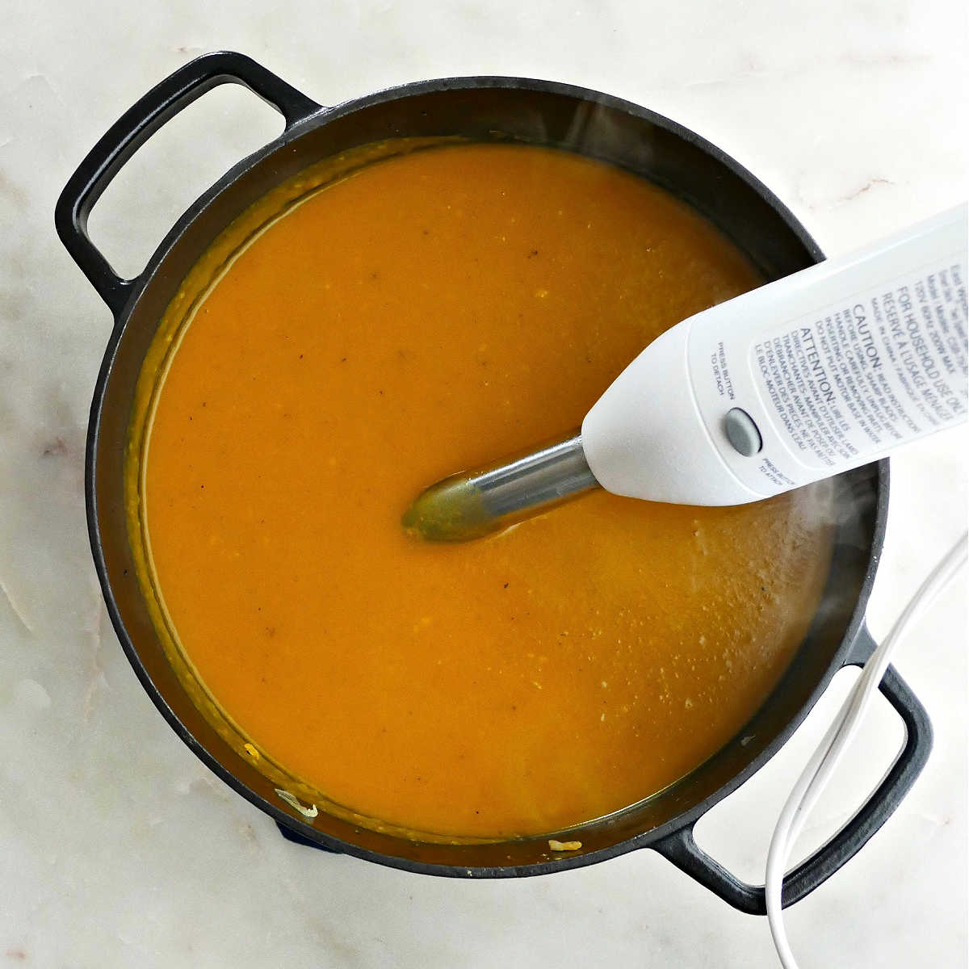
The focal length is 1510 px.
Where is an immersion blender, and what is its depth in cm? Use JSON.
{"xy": [755, 391], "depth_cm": 46.1}
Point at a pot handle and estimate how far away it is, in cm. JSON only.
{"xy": [847, 834], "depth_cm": 57.1}
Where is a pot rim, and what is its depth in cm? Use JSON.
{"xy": [96, 425], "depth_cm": 55.3}
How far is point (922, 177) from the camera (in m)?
0.651
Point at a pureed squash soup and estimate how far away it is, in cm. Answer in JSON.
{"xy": [410, 404], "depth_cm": 60.2}
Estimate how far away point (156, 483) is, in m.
0.612
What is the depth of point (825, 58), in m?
0.650
